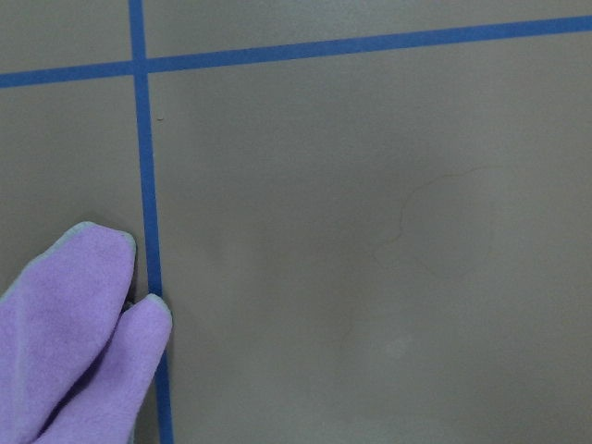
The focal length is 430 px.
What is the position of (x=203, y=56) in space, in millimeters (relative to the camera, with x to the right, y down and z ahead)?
(-64, -113, 295)

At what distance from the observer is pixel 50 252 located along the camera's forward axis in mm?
285

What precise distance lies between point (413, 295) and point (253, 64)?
0.628 ft

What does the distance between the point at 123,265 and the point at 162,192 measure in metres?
0.056

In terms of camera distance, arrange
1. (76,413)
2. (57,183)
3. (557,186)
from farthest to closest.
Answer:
(57,183) → (557,186) → (76,413)

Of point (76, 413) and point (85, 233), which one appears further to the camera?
point (85, 233)

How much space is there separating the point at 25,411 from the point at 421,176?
26.6cm

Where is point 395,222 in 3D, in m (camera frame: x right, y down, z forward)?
(0.066, 0.001, 0.289)

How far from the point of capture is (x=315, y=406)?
0.968ft

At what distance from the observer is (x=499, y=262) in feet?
0.935

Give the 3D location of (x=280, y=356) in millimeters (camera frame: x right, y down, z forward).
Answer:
(-11, 94, 296)

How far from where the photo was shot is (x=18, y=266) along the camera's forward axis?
1.015 feet

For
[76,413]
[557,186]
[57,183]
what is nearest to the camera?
[76,413]

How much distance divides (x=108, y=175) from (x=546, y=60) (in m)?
0.306

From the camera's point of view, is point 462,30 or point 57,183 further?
point 57,183

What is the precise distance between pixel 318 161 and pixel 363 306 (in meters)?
0.104

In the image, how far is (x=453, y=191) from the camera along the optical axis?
0.286 m

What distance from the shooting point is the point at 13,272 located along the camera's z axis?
310 mm

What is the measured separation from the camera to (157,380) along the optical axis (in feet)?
0.994

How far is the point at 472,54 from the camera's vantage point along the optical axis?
0.283 metres

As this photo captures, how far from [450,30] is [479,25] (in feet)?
0.062

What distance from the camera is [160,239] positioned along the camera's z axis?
30.0 cm
